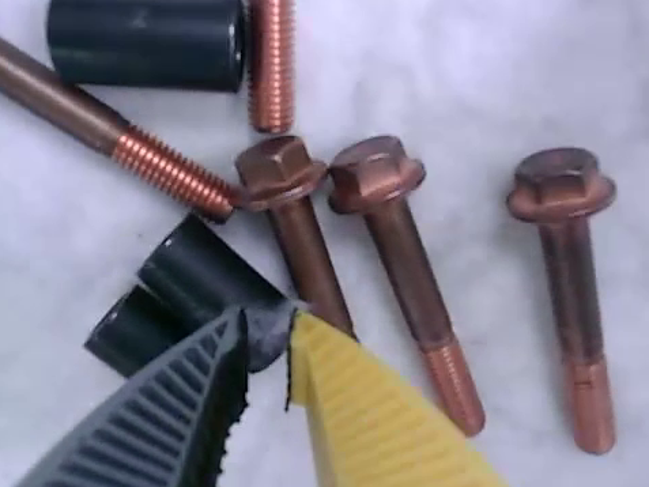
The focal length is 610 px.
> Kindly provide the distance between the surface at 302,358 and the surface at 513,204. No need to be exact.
approx 2 inches
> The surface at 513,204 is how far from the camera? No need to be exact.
Looks like 5 inches.
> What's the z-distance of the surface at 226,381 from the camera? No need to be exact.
The surface at 226,381 sits about 4 inches away.
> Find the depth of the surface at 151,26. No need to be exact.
About 5 inches from the camera.
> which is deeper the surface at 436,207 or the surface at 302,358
The surface at 436,207 sits farther back.
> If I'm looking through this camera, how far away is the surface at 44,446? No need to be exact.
6 inches from the camera.
